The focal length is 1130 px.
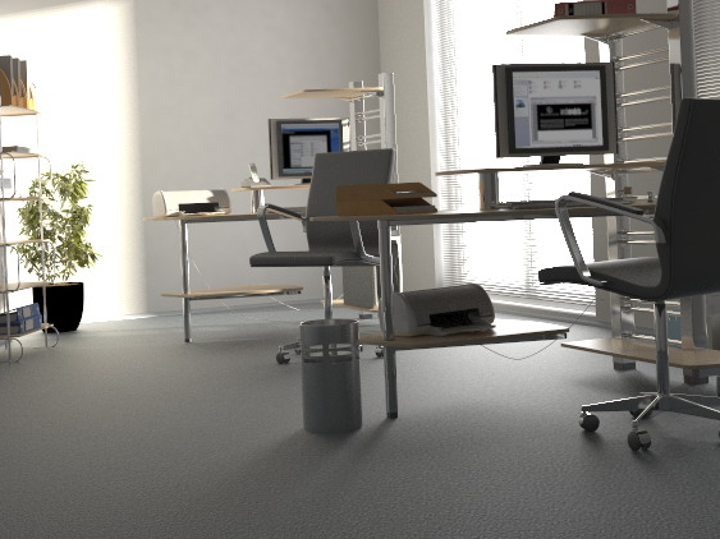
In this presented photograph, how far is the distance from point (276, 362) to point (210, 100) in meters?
3.32

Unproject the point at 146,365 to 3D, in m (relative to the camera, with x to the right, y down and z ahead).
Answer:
(-1.07, 0.48, 5.77)

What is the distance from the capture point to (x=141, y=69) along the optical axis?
27.0ft

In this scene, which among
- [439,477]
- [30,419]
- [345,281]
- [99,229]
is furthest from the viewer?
[99,229]

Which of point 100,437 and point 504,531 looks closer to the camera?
point 504,531

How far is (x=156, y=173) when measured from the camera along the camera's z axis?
327 inches

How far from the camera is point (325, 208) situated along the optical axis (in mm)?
5919

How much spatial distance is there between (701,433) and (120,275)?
543 cm

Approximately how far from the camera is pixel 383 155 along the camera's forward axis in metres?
5.82

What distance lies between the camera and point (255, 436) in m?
3.93

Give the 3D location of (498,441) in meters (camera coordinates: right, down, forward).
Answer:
(0.44, 0.55, 3.66)

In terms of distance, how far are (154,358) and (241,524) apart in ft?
10.8

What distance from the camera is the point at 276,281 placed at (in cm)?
871

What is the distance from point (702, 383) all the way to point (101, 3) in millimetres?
5365

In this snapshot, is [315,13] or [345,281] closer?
[345,281]

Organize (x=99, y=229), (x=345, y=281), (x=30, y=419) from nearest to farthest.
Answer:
(x=30, y=419)
(x=345, y=281)
(x=99, y=229)

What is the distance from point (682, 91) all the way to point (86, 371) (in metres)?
3.16

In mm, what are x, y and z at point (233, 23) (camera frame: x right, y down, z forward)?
(-955, -1856, 8489)

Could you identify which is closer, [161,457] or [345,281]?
[161,457]

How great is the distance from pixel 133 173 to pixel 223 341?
7.00 ft

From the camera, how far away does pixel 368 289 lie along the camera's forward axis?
6772 millimetres

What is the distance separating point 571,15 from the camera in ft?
14.2

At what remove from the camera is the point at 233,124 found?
27.9 ft
